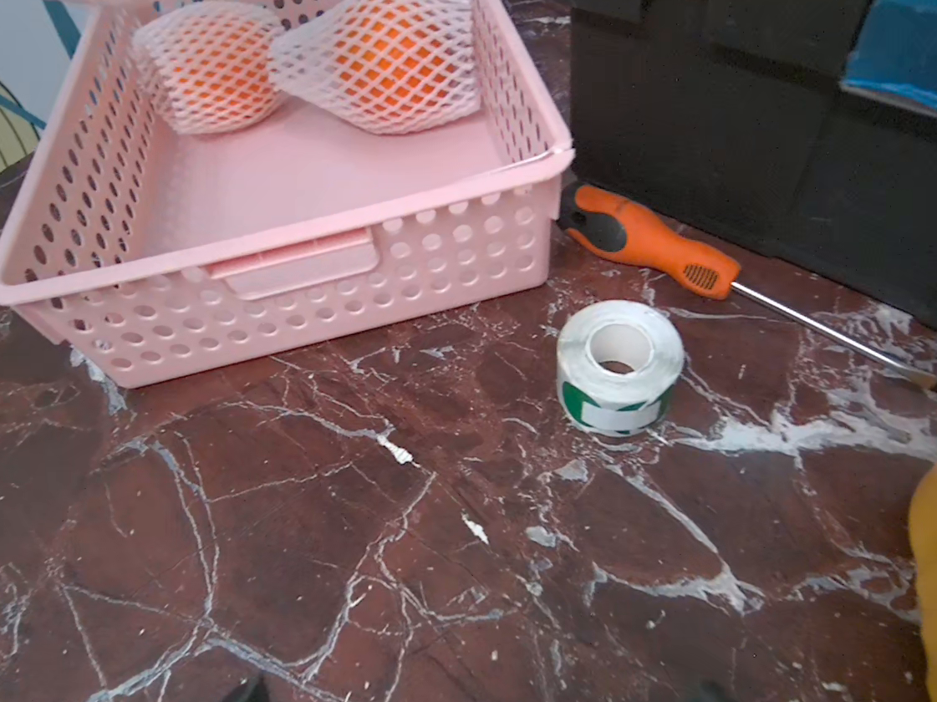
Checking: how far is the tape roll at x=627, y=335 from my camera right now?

25.6 cm

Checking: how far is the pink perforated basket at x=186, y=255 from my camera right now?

23.1 cm

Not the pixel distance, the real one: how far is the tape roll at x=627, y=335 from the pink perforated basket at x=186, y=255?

19.1 cm

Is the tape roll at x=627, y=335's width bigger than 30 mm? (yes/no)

Yes

